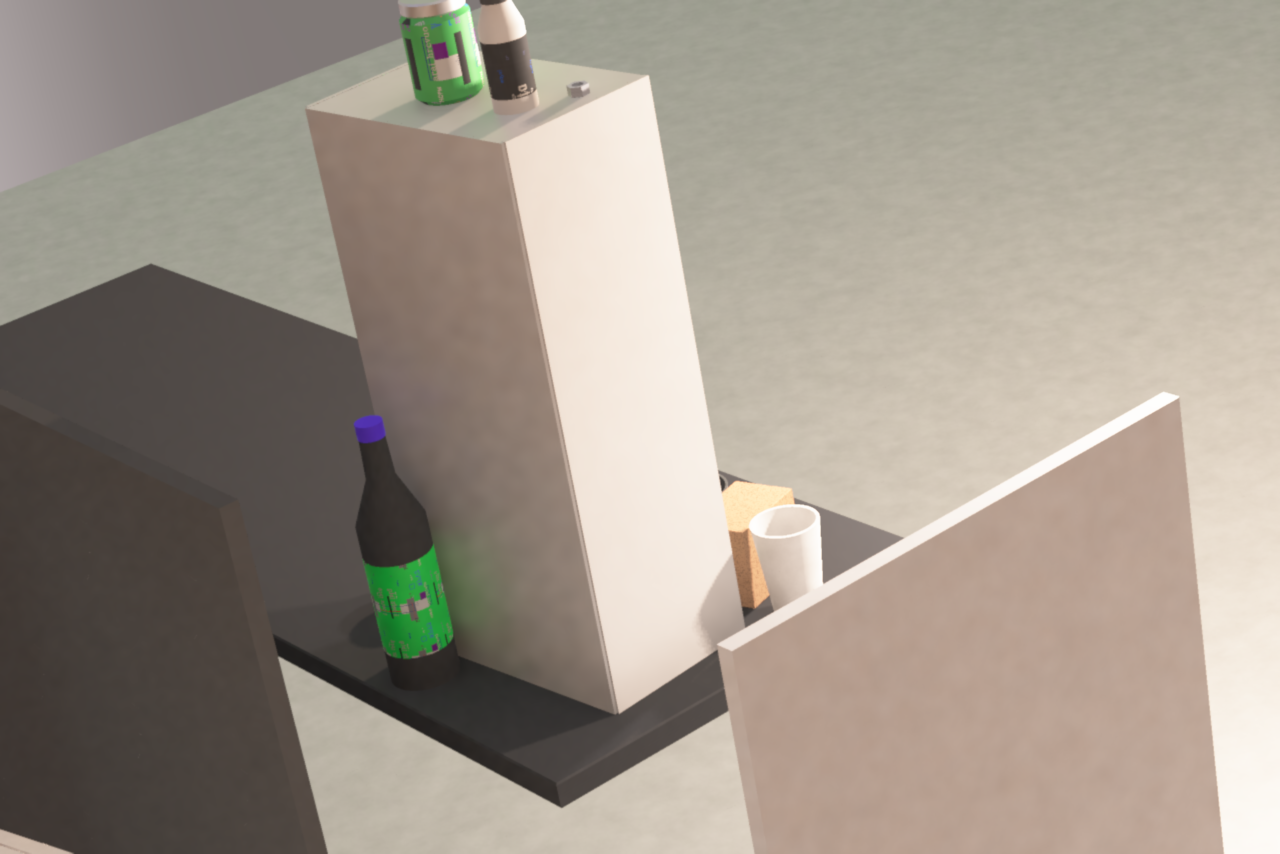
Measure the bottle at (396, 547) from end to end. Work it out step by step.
Actual size ≈ 30.8 cm
Edges: (366, 416), (429, 688)
Size in the image = sqrt((429 - 366)^2 + (688 - 416)^2) = 279 px
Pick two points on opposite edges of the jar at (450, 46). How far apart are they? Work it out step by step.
Actual size ≈ 6.9 cm
Edges: (406, 56), (475, 42)
Size in the image = sqrt((475 - 406)^2 + (56 - 42)^2) = 70 px
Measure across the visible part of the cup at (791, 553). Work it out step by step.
Actual size ≈ 6.6 cm
Edges: (760, 563), (820, 546)
Size in the image = sqrt((820 - 760)^2 + (563 - 546)^2) = 62 px
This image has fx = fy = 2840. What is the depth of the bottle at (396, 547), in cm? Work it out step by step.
Distance = focal length * actual size / size in the image = 2840 * 30.8 / 279 = 313.5 cm
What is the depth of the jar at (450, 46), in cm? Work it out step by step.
Distance = focal length * actual size / size in the image = 2840 * 6.9 / 70 = 279.9 cm
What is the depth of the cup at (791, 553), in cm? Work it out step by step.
Distance = focal length * actual size / size in the image = 2840 * 6.6 / 62 = 302.3 cm
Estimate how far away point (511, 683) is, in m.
3.000
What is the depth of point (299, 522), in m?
3.453
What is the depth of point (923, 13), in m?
7.504
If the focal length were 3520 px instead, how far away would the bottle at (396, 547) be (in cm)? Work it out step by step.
Distance = focal length * actual size / size in the image = 3520 * 30.8 / 279 = 388.6 cm
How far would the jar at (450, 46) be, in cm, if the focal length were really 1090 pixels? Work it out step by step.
Distance = focal length * actual size / size in the image = 1090 * 6.9 / 70 = 107.4 cm
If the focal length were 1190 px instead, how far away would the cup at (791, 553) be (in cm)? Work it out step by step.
Distance = focal length * actual size / size in the image = 1190 * 6.6 / 62 = 126.7 cm
